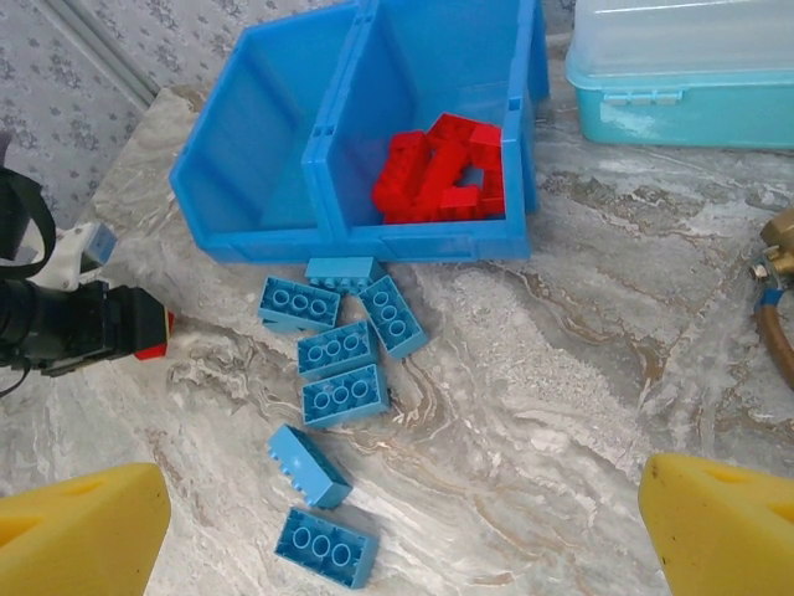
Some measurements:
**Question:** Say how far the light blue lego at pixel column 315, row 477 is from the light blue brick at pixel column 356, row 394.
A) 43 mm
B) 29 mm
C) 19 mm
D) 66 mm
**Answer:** D

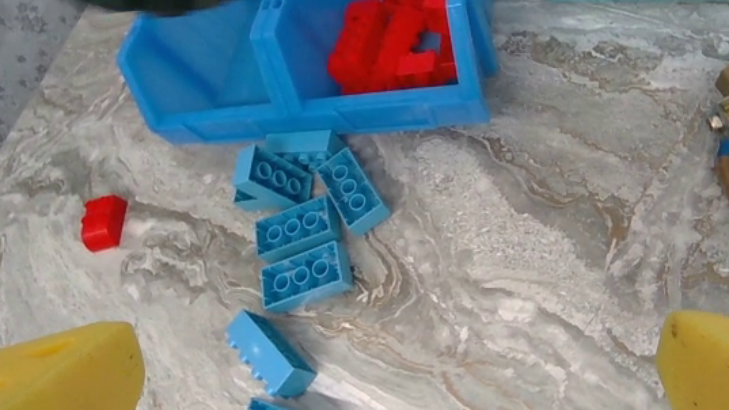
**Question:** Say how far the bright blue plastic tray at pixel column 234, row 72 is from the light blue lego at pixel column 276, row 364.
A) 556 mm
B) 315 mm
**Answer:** B

